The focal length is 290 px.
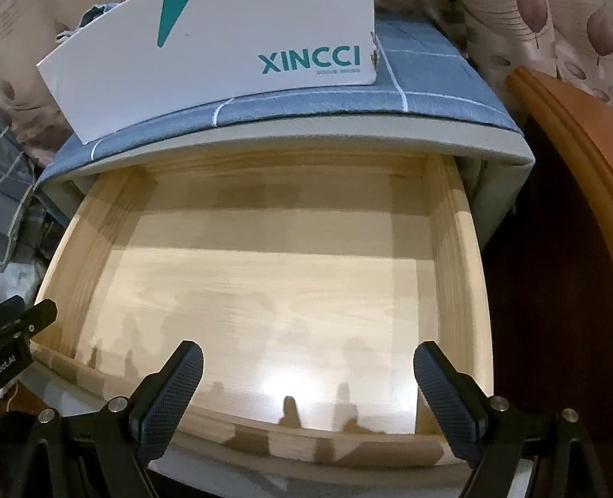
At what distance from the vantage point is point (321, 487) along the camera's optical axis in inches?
4.17

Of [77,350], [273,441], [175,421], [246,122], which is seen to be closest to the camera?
[175,421]

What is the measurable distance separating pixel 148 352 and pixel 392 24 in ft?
1.61

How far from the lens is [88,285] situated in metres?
0.27

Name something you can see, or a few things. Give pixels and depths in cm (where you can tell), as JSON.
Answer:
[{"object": "orange wooden board", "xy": [611, 228]}, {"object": "white XINCCI box", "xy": [226, 43], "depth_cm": 15.4}]

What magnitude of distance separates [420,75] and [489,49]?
178 mm

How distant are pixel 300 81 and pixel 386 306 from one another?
19.3 centimetres

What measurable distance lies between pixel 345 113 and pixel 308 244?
14.2cm

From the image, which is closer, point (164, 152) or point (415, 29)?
point (164, 152)

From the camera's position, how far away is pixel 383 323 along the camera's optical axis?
0.23 metres

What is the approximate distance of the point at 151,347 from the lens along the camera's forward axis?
23.8 centimetres

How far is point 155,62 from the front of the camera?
15.9cm

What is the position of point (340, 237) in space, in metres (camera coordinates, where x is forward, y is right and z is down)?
(0.278, 0.033, -0.012)

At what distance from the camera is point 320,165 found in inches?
12.67

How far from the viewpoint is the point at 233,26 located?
143mm

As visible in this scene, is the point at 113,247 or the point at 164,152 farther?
the point at 113,247

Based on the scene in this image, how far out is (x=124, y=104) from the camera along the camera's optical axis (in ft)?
0.61

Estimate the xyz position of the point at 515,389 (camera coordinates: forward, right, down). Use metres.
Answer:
(0.178, 0.182, 0.120)
